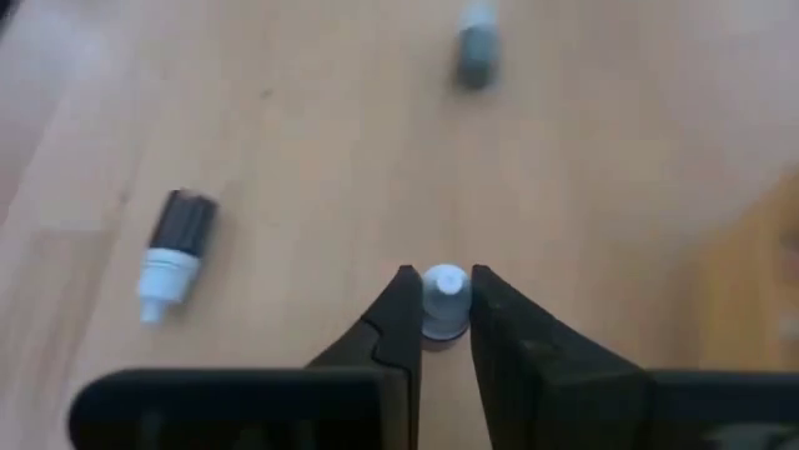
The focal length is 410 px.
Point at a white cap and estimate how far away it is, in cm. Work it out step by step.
Pixel: (170, 266)
Edges: (151, 323), (175, 251)
Span in the image = sqrt((175 - 151)**2 + (323 - 251)**2) = 76 px
Physical span ~ 2.6 cm
Distance from the camera = focal length * physical span / span in the image = 410 * 2.6 / 76 = 14.0 cm
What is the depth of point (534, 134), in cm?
18.6
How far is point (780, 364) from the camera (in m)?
0.11
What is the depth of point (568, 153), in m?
0.18
